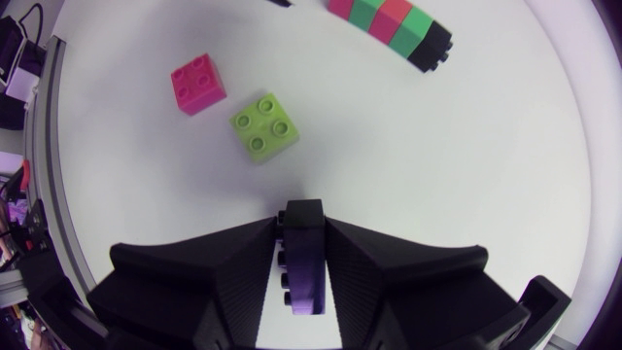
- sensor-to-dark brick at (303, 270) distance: 102 millimetres
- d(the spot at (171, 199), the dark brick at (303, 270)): 108 millimetres
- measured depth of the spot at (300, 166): 144 millimetres
